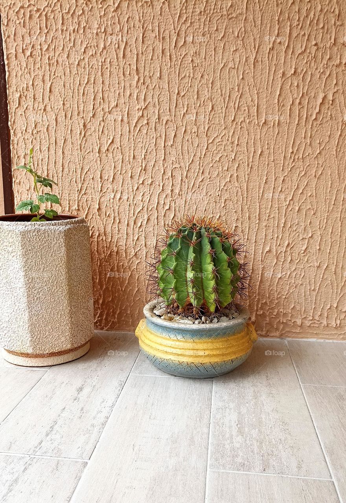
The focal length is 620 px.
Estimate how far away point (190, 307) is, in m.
1.51
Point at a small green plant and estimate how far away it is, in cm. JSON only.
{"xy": [198, 267], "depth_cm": 144.6}
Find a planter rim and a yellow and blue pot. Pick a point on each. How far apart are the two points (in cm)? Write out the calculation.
Planter rim: at (191, 326), depth: about 144.6 cm
Yellow and blue pot: at (195, 344), depth: about 145.4 cm
Offset across the image: about 4.4 cm
Depth offset = 145.4 - 144.6 = 0.8 cm
Straight-line distance = sqrt(offset across the image^2 + depth offset^2) = sqrt(4.4^2 + 0.8^2) = 4.5 cm
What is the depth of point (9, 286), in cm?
151.8
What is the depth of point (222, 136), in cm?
165.0
